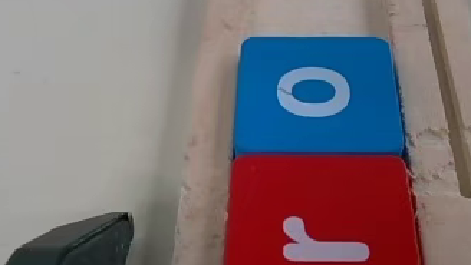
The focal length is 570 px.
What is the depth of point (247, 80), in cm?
10.1
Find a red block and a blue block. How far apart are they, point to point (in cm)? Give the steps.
Red block: pixel (320, 258), depth ~ 8.5 cm
Blue block: pixel (310, 93), depth ~ 10.0 cm
Difference in the image plane ~ 2.8 cm
Depth difference = 10.0 - 8.5 = 1.5 cm
Distance = sqrt(difference in the image plane**2 + depth difference**2) = sqrt(2.8**2 + 1.5**2) = 3.2 cm
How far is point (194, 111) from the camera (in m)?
0.11
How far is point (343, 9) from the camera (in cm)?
13.2
